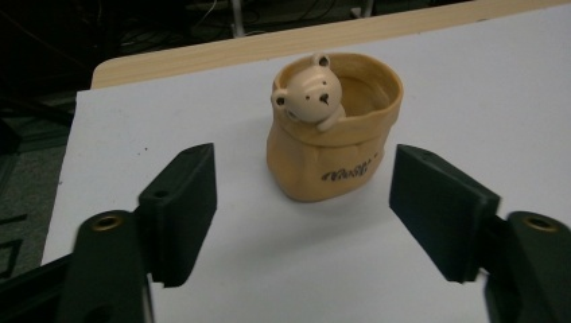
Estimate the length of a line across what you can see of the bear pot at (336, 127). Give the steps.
Real size ≈ 10.2 cm
Opposite edges: (327, 198), (341, 53)
Size in pixels = sqrt((341 - 327)^2 + (198 - 53)^2) = 146 px
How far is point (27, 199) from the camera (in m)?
1.05
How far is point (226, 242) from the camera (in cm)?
19.2
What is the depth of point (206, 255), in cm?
18.6
